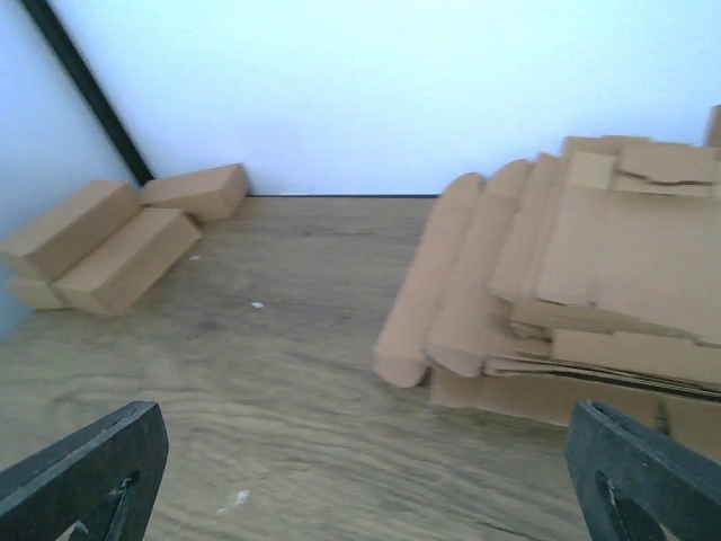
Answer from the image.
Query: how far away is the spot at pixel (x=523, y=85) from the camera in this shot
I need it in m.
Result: 0.509 meters
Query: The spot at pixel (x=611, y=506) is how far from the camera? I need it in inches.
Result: 3.3 inches
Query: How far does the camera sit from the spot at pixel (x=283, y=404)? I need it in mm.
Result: 420 millimeters
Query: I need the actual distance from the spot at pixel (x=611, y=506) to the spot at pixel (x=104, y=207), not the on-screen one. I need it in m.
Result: 0.733 meters
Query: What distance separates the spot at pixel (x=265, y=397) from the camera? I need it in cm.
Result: 43.2 centimeters
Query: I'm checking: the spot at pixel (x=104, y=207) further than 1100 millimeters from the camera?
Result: No
